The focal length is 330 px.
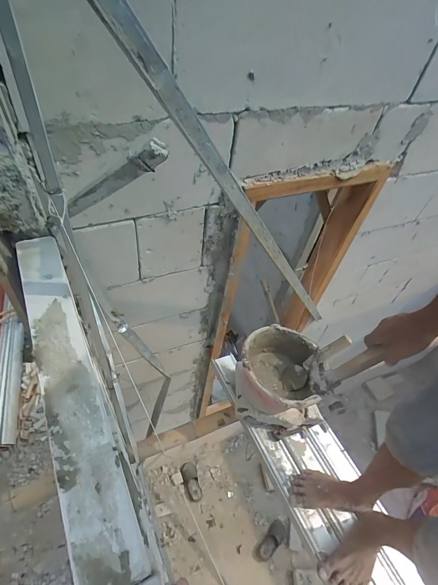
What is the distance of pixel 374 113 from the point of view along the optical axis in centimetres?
87.0

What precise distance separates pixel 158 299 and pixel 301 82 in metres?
0.64

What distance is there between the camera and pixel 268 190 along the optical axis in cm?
86.9

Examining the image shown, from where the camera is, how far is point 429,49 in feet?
2.68

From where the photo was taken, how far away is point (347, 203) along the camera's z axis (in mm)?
1138

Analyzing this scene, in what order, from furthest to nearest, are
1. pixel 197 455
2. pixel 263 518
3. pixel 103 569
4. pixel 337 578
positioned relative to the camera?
pixel 197 455 → pixel 263 518 → pixel 337 578 → pixel 103 569

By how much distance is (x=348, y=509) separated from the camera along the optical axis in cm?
87.8

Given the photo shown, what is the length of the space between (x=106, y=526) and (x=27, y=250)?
50.7cm

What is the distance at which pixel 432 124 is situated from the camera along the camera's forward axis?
0.99m

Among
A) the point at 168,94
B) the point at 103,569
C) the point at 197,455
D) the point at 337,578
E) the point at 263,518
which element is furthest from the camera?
the point at 197,455

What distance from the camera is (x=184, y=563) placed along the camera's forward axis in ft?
6.77

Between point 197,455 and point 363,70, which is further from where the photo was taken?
point 197,455

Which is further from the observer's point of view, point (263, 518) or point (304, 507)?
point (263, 518)

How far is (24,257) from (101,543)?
50.2 centimetres

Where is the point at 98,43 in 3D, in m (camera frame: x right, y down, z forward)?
(-0.170, -0.344, 0.481)

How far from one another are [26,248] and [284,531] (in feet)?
8.61

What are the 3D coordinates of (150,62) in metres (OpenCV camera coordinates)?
(-0.087, -0.283, 0.431)

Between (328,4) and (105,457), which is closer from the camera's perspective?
(105,457)

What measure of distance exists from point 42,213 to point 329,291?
117.6cm

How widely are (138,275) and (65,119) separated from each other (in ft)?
1.38

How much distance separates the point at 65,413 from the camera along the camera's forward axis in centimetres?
41.6

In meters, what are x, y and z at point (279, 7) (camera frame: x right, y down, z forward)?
(0.099, -0.477, 0.608)

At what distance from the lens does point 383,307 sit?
6.255ft
